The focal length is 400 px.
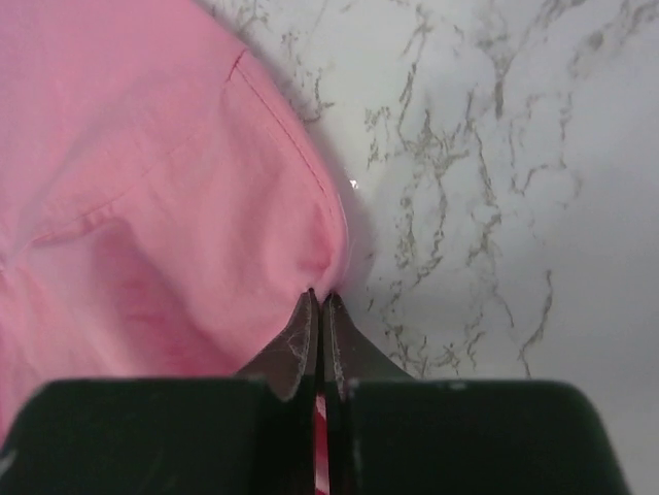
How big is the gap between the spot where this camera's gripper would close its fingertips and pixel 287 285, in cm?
1.6

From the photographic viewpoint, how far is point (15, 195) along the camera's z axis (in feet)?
0.704

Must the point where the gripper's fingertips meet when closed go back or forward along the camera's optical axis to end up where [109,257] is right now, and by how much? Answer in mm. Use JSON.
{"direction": "forward", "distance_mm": 32}

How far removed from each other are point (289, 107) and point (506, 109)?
7.3 cm

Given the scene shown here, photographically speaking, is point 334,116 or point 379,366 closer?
point 379,366

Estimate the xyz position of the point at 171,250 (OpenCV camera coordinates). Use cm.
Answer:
(-6.7, 0.1, 17.3)

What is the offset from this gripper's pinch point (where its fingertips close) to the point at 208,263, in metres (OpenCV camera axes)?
(-0.047, -0.015, 0.017)

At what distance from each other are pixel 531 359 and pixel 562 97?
8.0 cm

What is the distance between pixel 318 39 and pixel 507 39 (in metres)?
0.062

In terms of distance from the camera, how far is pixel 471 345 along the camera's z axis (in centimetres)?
13.5

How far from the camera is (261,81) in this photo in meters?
0.149

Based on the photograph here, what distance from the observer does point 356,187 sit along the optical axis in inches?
5.66

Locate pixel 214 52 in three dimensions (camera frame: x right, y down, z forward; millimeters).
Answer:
(-44, -76, 155)

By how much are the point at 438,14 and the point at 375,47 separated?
0.022 m

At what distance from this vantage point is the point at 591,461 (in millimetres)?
30

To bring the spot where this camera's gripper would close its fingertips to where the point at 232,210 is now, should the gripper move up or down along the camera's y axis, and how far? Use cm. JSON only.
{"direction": "up", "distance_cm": 3.5}

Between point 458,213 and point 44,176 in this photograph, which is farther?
point 44,176

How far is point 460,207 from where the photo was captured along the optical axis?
0.131 meters

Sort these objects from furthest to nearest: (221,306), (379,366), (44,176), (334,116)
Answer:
(44,176) → (221,306) → (334,116) → (379,366)

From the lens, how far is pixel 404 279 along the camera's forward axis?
5.57 inches

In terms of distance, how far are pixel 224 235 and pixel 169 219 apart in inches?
1.20

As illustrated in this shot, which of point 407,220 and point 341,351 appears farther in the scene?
point 407,220

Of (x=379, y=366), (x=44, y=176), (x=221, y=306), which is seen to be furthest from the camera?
(x=44, y=176)

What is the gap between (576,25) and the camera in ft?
0.367

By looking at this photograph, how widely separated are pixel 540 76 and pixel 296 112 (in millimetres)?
81

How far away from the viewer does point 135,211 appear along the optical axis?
0.590 ft

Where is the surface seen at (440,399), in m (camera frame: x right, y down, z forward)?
(0.009, 0.012, 0.033)
